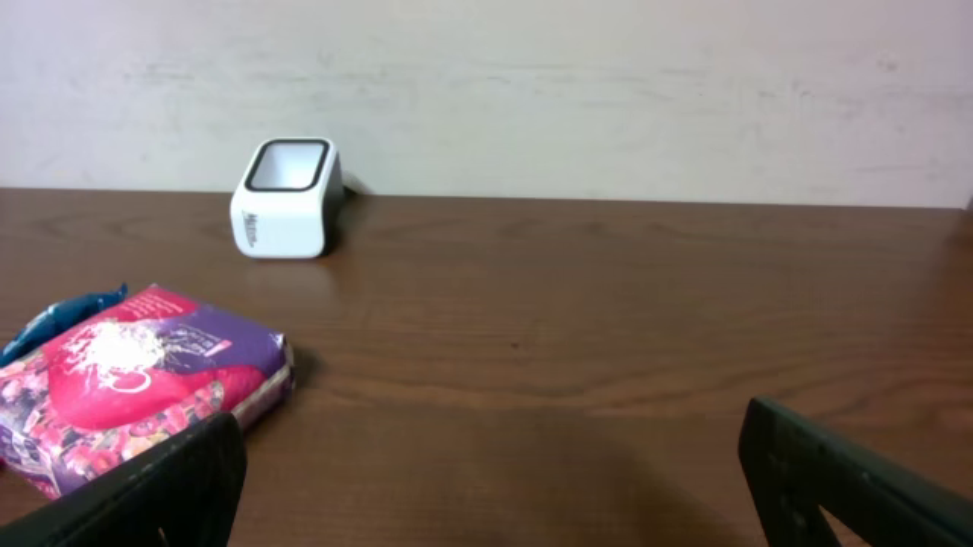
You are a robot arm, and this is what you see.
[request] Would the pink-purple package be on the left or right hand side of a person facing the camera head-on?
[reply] Right
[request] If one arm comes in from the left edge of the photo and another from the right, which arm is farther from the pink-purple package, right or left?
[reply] Right
